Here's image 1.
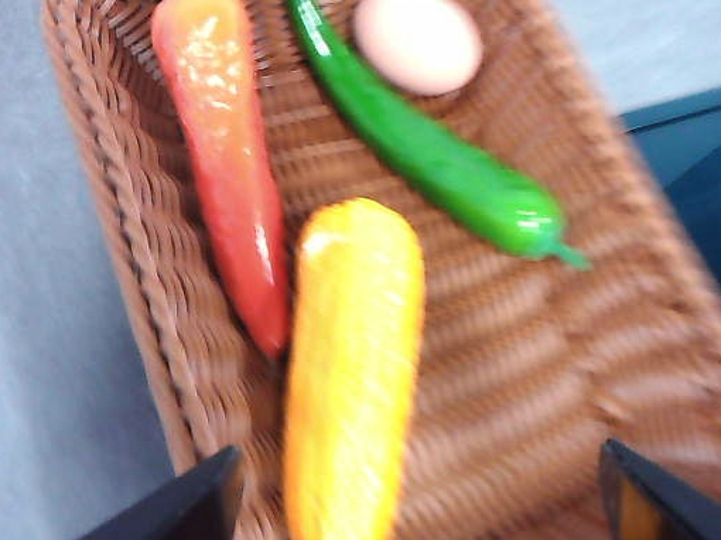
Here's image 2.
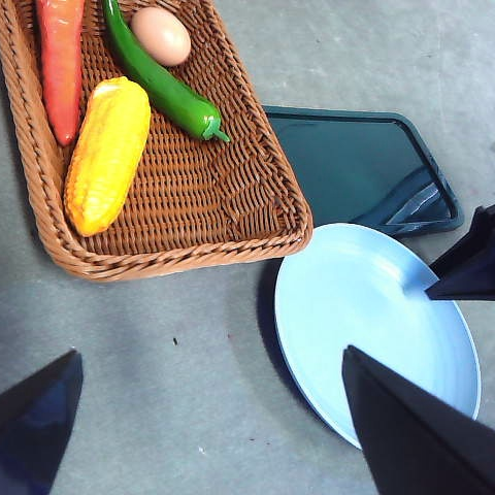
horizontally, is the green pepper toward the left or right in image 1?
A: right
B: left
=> A: right
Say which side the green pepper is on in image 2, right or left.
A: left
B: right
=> A: left
